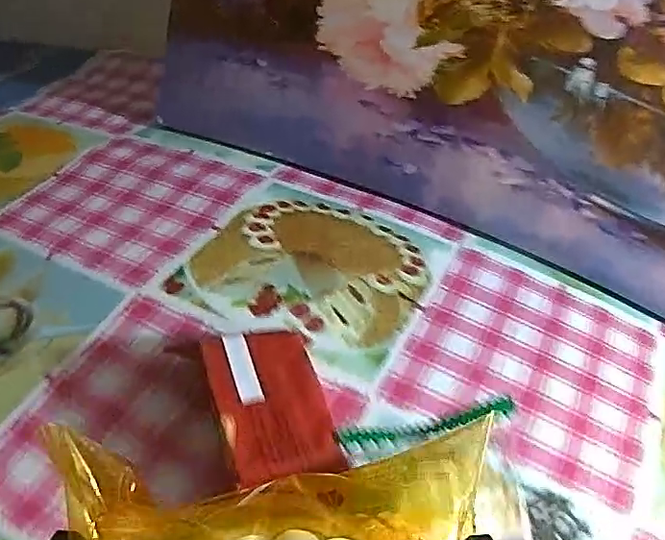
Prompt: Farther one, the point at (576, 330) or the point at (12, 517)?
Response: The more distant is the point at (576, 330).

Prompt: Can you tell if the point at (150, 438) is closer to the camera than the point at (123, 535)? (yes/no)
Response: No

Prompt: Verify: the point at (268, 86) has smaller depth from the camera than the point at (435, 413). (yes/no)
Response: No

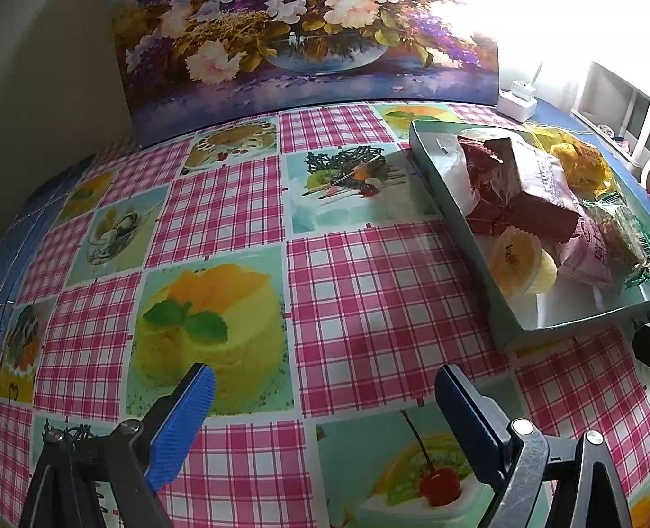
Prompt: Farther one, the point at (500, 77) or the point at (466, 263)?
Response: The more distant is the point at (500, 77).

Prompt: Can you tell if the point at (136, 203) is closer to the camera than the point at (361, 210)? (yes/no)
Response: No

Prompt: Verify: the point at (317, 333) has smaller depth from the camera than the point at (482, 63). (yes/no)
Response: Yes

